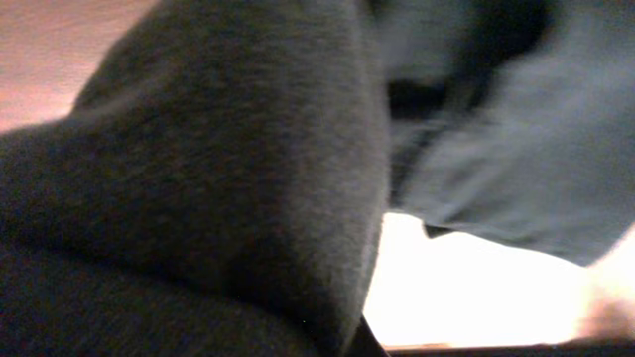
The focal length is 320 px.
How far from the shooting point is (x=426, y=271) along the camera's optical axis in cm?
31.9

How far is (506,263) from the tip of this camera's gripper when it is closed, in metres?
0.300

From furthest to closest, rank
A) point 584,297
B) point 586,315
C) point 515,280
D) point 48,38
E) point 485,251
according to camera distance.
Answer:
1. point 586,315
2. point 584,297
3. point 515,280
4. point 485,251
5. point 48,38

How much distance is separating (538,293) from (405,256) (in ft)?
0.601

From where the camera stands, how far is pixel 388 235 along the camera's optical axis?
28.5cm

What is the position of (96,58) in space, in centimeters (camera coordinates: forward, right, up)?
(18.1, -12.6, 6.9)

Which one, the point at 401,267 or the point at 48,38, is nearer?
the point at 48,38

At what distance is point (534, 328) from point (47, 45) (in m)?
0.553

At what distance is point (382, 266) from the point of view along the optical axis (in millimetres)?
311

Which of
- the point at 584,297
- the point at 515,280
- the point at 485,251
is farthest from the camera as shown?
the point at 584,297

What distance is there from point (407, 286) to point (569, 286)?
0.189m

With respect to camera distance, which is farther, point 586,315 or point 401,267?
point 586,315

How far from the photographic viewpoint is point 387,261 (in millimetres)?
306

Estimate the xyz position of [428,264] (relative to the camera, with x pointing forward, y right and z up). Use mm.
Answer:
(313, 107, -83)

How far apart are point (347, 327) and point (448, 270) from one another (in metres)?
0.292

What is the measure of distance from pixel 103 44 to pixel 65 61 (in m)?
0.026

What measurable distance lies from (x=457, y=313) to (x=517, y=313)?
7.7cm

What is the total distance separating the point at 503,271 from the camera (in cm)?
32.8

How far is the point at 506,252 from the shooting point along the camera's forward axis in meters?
0.311

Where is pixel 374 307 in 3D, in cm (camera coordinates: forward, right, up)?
(35.3, 6.1, -14.2)

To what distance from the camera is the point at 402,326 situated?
1.252 feet

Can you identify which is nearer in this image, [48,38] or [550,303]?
[48,38]

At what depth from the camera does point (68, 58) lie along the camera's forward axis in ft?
0.590

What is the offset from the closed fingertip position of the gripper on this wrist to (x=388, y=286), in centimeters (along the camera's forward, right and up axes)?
(23.5, 7.3, -7.6)

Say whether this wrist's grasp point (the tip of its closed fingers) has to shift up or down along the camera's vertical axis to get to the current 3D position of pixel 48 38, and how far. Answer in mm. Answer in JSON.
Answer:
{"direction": "up", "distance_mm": 110}

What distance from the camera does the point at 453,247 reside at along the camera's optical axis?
0.300 m
